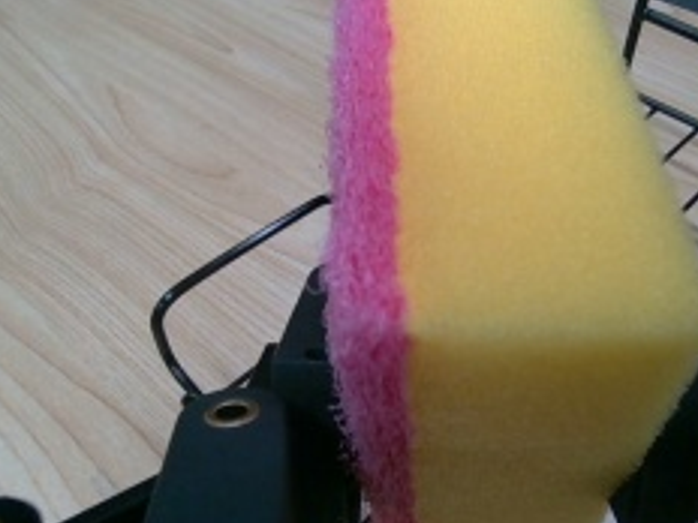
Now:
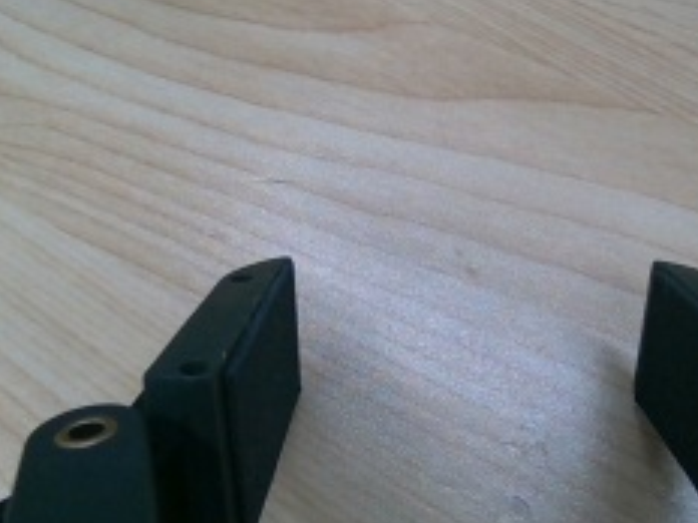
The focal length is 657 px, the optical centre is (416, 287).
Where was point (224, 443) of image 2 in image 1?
on the gripper
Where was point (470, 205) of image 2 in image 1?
out of view
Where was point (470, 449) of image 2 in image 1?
out of view
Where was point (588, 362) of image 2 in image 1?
out of view
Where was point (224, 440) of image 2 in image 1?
on the gripper
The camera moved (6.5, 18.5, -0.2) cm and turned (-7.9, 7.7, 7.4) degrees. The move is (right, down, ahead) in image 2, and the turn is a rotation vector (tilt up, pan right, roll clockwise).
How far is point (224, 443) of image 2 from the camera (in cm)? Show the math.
Same point in image 1: it moves with the camera, so can't triangulate
Depth by eye ≈ 6.8 cm
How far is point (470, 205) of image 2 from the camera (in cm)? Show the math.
Same point in image 1: out of view, so can't triangulate
Depth by eye ≈ 12.7 cm
